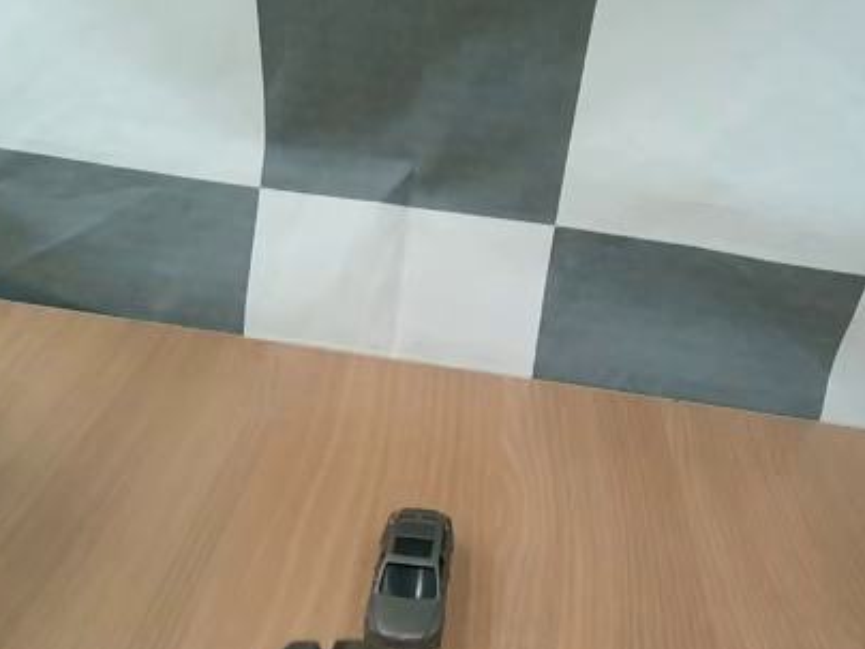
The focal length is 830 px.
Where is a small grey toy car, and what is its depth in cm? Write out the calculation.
Pixel: (405, 617)
Opposite edges: (373, 579), (447, 588)
Span in the image = sqrt((447 - 373)**2 + (588 - 579)**2) = 75 px
True span ~ 2.6 cm
Distance from the camera = focal length * true span / span in the image = 830 * 2.6 / 75 = 28.8 cm
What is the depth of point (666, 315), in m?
0.44
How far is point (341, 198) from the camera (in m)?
0.43
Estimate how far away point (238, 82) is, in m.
0.41
